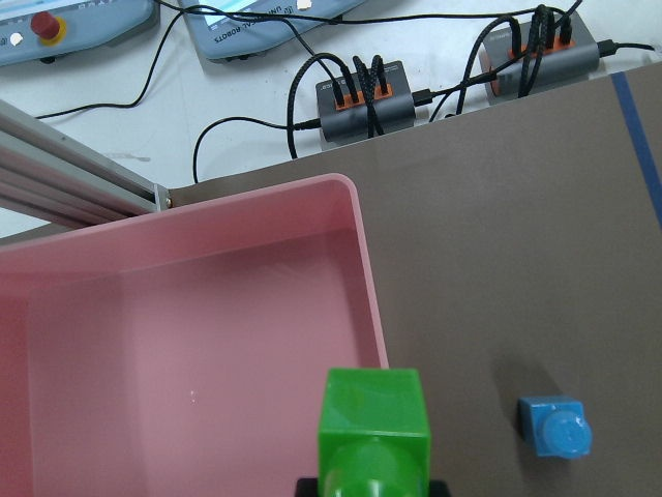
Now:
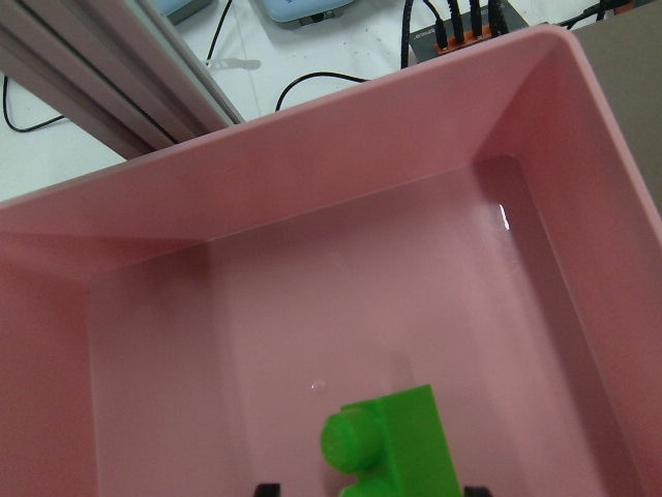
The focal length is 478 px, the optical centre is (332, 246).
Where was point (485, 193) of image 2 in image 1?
[331, 256]
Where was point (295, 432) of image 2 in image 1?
[176, 425]
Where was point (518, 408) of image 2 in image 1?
hidden
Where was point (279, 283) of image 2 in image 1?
[174, 311]
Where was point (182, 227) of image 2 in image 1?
[97, 266]
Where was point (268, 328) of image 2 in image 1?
[162, 346]
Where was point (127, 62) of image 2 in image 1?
[36, 178]
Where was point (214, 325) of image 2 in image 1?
[123, 340]
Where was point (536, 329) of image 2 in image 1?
[351, 365]
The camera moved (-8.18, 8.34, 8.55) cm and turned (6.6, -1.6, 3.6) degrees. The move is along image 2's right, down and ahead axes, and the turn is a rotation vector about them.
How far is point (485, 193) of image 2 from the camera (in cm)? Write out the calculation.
In image 1: (331, 256)
Lens distortion: small
Corrected for the turn = (331, 256) rotated by (-6.6, 1.6, -3.6) degrees = (347, 311)
Shift in x = 347 - 485 = -138 px
Pixels from centre = 347 - 332 = 15 px
Depth = (focal length × move right - pixels from centre × move ahead) / shift = (478 × (-8.18) - 15 × 8.55) / (-138) = (-3910.04 - 128.25) / (-138) = -4038.29 / (-138) = 29.3 cm
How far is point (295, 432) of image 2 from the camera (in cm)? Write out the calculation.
In image 1: (176, 425)
Lens distortion: small
Corrected for the turn = (176, 425) rotated by (-6.6, 1.6, -3.6) degrees = (197, 499)
Shift in x = 197 - 295 = -98 px
Pixels from centre = 197 - 332 = -135 px
Depth = (focal length × move right - pixels from centre × move ahead) / shift = (478 × (-8.18) - (-135) × 8.55) / (-98) = (-3910.04 - (-1154.25)) / (-98) = -2755.79 / (-98) = 28.1 cm
